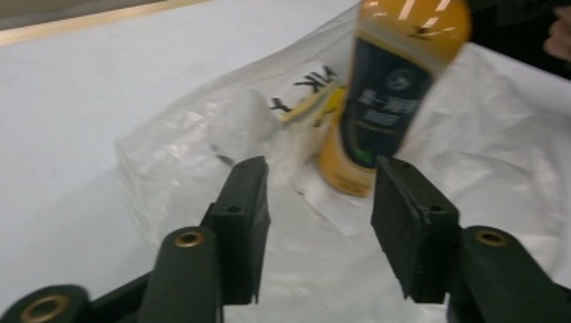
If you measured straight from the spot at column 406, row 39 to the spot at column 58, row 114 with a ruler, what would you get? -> 262 mm
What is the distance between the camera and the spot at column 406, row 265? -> 77 mm
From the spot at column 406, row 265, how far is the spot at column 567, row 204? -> 296 mm
